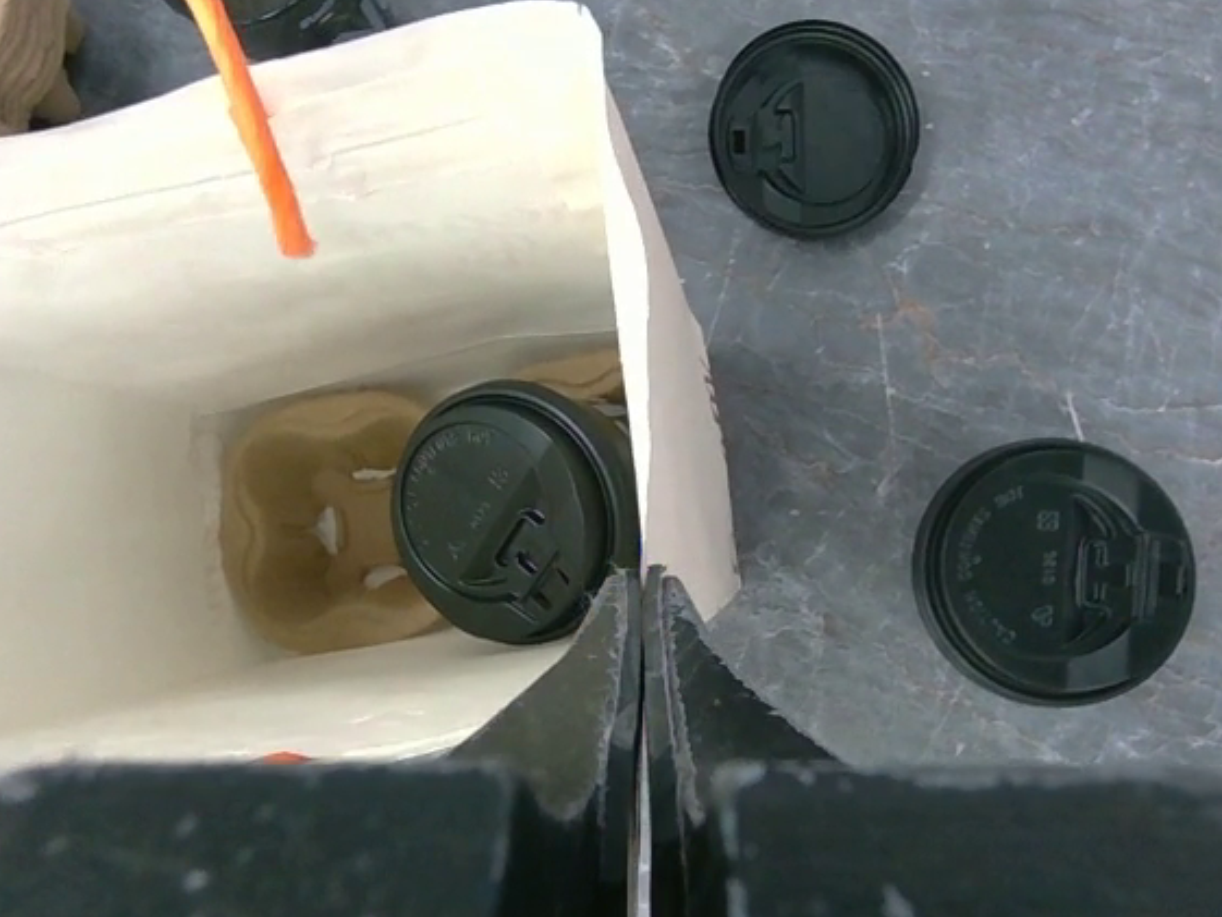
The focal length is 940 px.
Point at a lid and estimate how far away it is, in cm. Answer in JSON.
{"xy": [1055, 545], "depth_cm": 30.5}
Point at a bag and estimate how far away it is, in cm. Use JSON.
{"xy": [22, 338], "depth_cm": 25.6}
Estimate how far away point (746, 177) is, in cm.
42.2
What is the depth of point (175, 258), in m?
0.224
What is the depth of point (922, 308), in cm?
42.3
